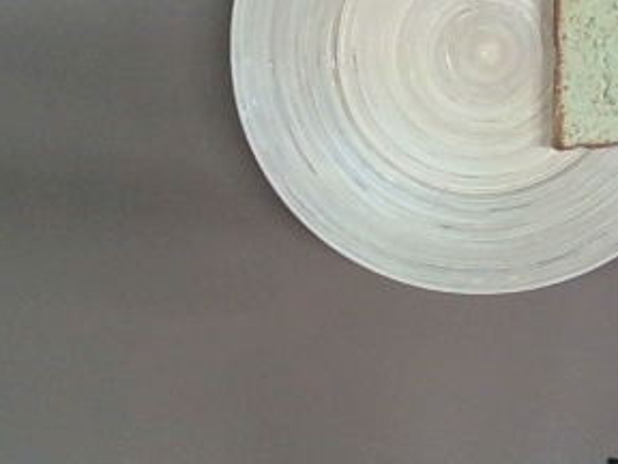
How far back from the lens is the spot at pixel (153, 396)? about 0.633 m
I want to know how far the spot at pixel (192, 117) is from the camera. about 0.553 m
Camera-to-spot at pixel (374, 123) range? about 0.523 m
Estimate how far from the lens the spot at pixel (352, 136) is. about 0.523 m
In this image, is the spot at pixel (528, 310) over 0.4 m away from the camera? yes
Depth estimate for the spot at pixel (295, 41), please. about 0.498 m
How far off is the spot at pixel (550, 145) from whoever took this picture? about 0.519 m
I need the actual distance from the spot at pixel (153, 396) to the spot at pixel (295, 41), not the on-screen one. about 0.288 m
